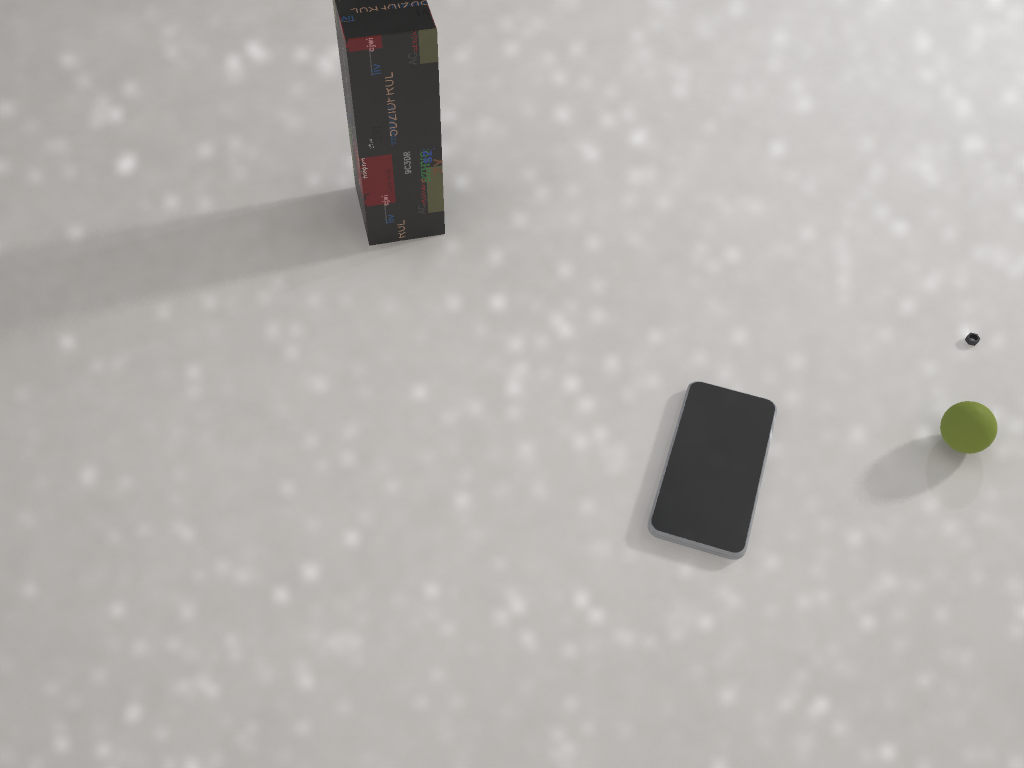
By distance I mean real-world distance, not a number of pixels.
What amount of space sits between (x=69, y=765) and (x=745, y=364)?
0.57 metres

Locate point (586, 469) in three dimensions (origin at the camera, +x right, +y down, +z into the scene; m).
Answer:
(0.056, 0.064, 0.782)

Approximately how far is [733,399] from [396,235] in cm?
33.0

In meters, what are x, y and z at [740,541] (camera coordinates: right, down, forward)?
(0.162, 0.111, 0.736)

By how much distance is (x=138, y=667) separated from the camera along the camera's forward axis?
2.222 feet

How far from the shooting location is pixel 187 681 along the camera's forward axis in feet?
2.20

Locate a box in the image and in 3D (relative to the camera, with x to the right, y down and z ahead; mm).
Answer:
(393, 115), at (-94, -213, 826)

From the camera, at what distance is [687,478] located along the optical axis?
769 mm

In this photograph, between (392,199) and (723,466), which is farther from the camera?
(392,199)

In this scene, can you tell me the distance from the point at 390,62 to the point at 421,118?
0.06m

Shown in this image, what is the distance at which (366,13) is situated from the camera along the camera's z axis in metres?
0.79

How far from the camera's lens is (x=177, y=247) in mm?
920

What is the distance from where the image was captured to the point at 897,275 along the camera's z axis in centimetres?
91.8

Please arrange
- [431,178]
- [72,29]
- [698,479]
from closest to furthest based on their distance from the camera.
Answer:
[698,479], [431,178], [72,29]

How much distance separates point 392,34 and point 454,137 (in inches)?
10.10

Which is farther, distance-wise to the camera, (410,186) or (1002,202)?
(1002,202)

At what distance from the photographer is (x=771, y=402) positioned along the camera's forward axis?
815 millimetres

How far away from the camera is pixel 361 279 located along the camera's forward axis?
90.1 cm
